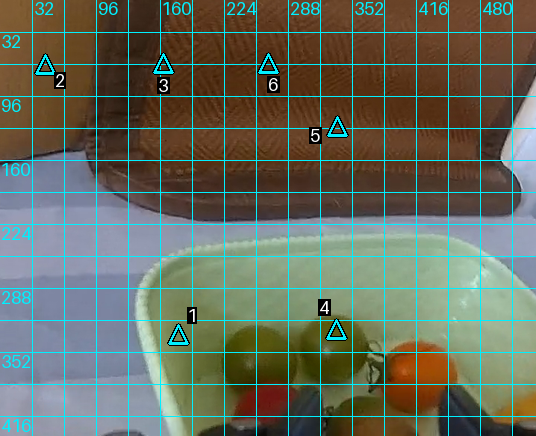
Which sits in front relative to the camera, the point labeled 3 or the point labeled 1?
the point labeled 1

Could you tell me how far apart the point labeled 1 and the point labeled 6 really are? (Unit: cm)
21.8 centimeters

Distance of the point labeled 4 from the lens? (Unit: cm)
21.0 centimeters

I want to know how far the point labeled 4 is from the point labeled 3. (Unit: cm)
20.2 centimeters

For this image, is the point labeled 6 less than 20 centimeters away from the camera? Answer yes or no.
no

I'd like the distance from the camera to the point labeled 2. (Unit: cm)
29.0 centimeters

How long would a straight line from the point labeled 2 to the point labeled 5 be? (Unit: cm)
21.3 centimeters

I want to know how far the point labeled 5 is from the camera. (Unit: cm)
40.3 centimeters

